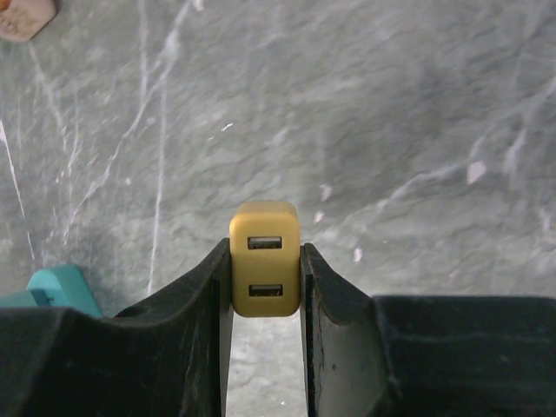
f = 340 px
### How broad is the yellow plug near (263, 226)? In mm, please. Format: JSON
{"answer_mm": 25}

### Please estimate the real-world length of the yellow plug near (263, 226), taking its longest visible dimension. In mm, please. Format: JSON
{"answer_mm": 44}

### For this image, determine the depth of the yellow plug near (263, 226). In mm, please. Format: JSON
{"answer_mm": 123}

